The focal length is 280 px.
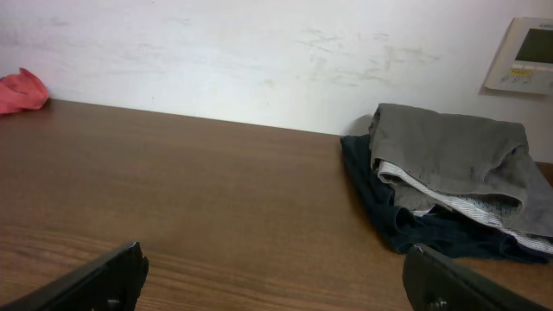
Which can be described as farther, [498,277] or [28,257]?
[498,277]

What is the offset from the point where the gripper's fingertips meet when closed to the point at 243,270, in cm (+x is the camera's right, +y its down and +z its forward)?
(-3.2, 8.6, 19.6)

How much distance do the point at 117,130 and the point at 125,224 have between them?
11.06 inches

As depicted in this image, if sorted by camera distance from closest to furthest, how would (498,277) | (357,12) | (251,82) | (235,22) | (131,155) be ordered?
(498,277) < (131,155) < (357,12) < (235,22) < (251,82)

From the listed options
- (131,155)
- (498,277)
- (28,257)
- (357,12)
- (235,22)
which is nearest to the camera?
(28,257)

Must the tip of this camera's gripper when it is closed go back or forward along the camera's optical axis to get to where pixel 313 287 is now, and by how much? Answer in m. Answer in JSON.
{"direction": "forward", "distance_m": 0.187}

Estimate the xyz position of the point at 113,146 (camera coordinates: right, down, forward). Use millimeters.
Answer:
(-285, -15, 496)

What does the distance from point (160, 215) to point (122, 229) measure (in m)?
0.045

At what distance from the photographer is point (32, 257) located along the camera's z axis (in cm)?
28.3

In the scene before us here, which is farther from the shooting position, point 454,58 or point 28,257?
point 454,58

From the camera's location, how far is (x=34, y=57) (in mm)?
626

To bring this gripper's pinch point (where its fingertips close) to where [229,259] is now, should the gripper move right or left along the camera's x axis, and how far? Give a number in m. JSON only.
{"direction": "left", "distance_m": 0.048}

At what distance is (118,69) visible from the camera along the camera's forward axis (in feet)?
2.017

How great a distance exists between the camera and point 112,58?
0.605 metres

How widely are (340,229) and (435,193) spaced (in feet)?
0.410

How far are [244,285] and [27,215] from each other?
0.278 meters

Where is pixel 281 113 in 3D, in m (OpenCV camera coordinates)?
(0.016, -0.090, 0.619)

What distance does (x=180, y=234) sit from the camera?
1.079 feet

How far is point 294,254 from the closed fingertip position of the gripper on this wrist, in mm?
237

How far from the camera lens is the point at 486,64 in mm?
517

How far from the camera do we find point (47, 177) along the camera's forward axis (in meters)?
0.402

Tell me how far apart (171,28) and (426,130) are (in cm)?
51.2

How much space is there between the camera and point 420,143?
422 mm

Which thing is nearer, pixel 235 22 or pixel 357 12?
pixel 357 12

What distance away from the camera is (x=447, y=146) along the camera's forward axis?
0.422 m

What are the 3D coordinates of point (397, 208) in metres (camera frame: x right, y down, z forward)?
(0.148, 0.065, 0.335)

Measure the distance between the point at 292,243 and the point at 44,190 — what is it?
0.339 m
